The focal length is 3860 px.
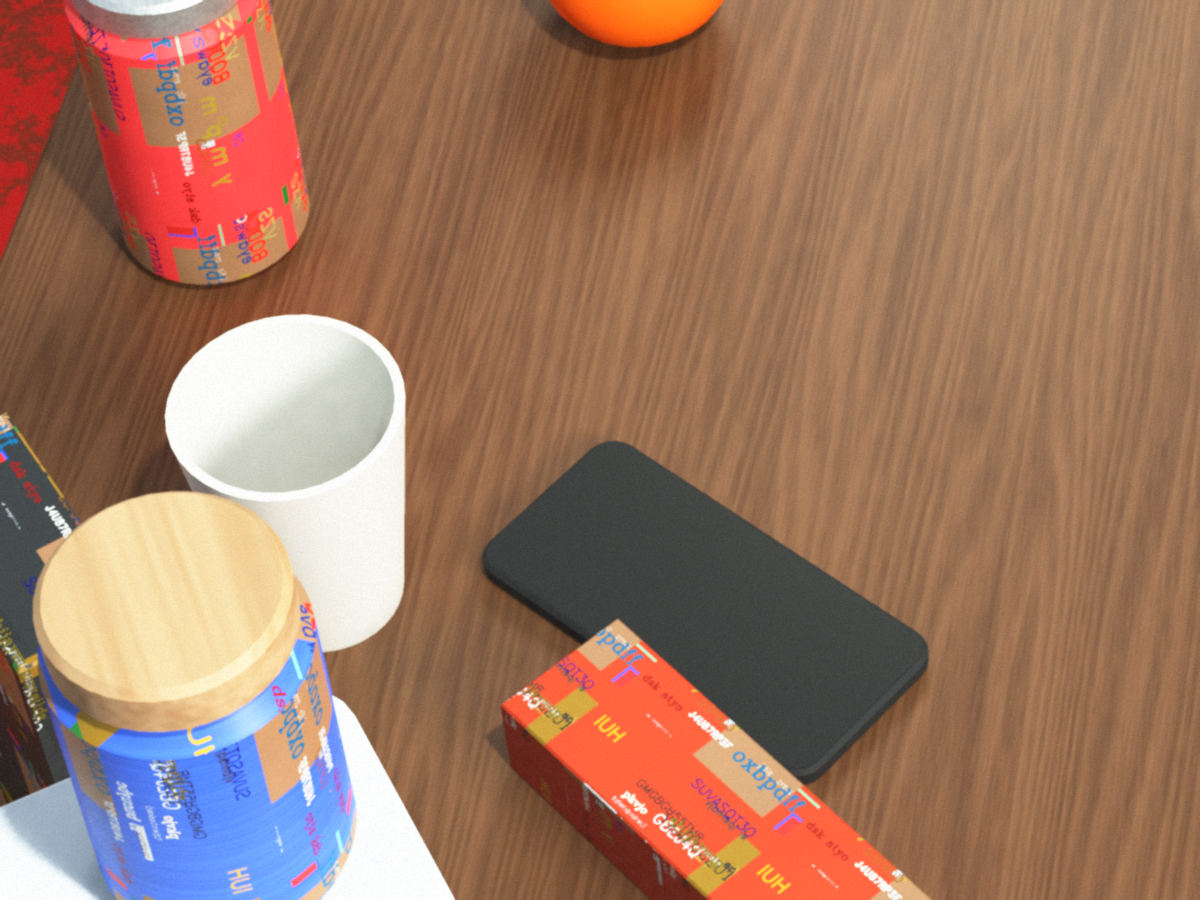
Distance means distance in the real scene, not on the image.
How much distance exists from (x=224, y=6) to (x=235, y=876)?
0.482 metres

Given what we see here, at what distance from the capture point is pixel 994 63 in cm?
140.8

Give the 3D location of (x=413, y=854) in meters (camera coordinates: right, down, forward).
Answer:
(-0.043, 0.094, 0.895)

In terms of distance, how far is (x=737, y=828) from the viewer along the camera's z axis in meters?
1.167

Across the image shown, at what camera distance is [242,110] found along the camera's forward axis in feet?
4.284

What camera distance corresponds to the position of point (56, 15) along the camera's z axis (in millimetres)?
2346

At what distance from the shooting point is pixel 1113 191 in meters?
1.365

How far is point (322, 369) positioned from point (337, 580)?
0.069 metres

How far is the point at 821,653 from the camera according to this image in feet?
4.063

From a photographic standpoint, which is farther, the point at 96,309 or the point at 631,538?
the point at 96,309

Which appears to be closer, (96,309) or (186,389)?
(186,389)

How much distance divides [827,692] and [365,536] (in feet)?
0.508

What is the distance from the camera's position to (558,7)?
4.610ft

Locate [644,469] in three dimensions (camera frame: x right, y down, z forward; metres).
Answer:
(0.015, 0.007, 1.291)

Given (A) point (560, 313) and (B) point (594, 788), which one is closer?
(B) point (594, 788)

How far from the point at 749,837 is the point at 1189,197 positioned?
32.7 cm

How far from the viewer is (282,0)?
145.7 cm

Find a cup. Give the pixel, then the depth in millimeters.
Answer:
(302,436), 1264 millimeters
